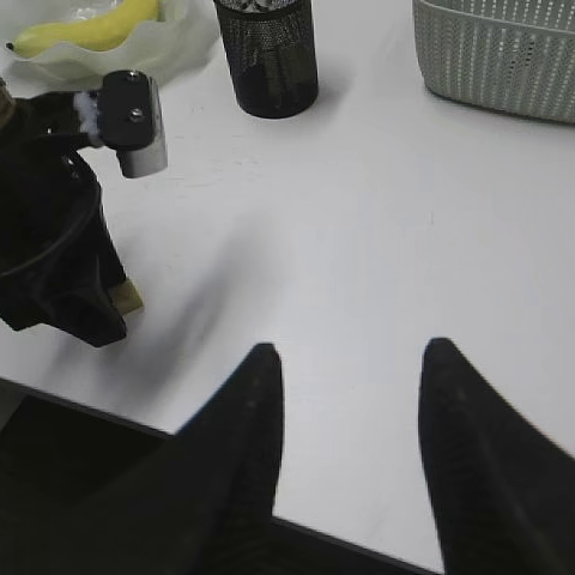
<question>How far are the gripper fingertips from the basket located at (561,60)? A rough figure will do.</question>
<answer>41 cm.</answer>
